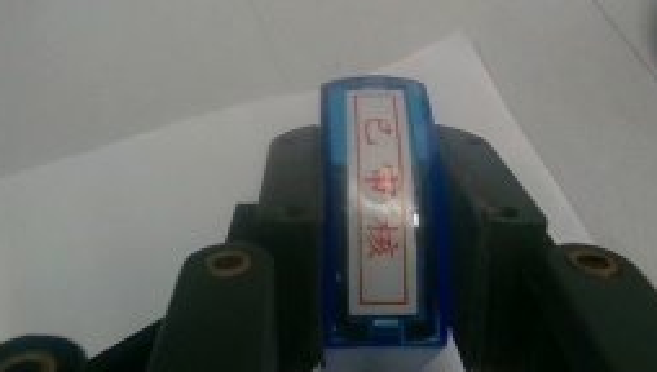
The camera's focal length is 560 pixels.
The camera sees the blue stamp near <381, 226> at a depth of 3.5 inches.
The surface at <195, 133> sits 6.3 inches from the camera.
The camera is separated from the surface at <68, 130> by 6.6 inches.
The depth of the surface at <420, 241> is 3.5 inches.
Between the surface at <195, 133> and the blue stamp near <381, 226>, the distance is 3.4 inches.
Along the camera's viewing axis, the surface at <125, 285> is 5.7 inches out.
The camera is separated from the surface at <531, 14> by 6.3 inches.
